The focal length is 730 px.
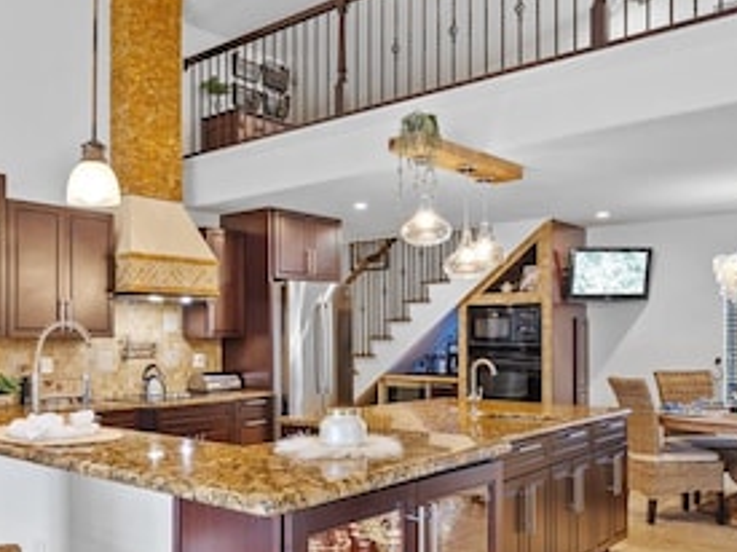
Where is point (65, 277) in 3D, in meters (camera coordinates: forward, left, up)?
(4.99, 2.20, -0.01)

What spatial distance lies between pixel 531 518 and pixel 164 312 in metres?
3.66

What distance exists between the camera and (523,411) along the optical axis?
4.18 m

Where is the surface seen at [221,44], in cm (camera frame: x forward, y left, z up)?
(674, 140, 209)

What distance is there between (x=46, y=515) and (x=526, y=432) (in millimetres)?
2020

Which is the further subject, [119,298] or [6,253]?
[119,298]

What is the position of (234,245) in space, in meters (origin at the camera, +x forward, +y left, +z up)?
(6.34, 1.21, 0.26)

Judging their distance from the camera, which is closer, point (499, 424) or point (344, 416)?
point (344, 416)

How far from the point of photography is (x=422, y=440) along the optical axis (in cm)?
224

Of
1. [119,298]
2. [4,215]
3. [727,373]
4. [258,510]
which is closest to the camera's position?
[258,510]

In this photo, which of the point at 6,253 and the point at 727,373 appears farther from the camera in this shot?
the point at 727,373

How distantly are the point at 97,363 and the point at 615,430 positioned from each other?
3.66 meters

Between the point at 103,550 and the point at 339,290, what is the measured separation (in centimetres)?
534

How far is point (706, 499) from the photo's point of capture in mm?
6386

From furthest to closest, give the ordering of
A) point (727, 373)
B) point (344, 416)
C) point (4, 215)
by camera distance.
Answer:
point (727, 373), point (4, 215), point (344, 416)

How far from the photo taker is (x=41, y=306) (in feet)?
15.8

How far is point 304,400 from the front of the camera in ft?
21.1

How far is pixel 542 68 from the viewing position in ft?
14.4

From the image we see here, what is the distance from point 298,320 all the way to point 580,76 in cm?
314

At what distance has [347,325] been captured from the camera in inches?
317

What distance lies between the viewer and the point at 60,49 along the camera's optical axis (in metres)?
5.44

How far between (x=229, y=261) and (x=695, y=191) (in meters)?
3.68

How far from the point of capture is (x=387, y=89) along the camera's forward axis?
8.92 m
